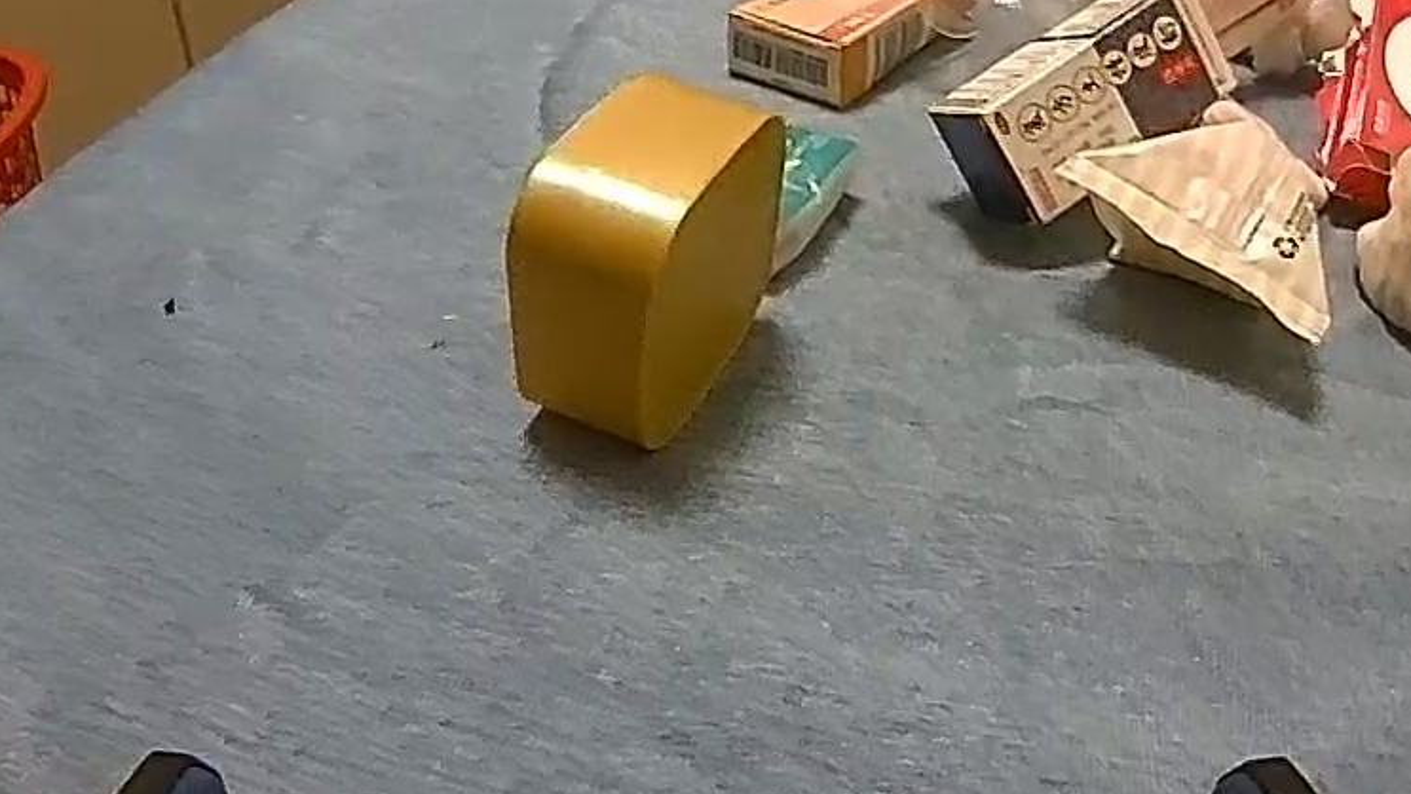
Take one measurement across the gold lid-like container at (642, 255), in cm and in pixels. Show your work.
Real span ≈ 7.2 cm
Edge pixels: (571, 417), (704, 92)
Span in pixels = √((704 - 571)² + (417 - 92)²) = 351 px
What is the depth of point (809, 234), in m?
0.303
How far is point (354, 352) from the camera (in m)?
0.272
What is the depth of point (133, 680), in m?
0.197
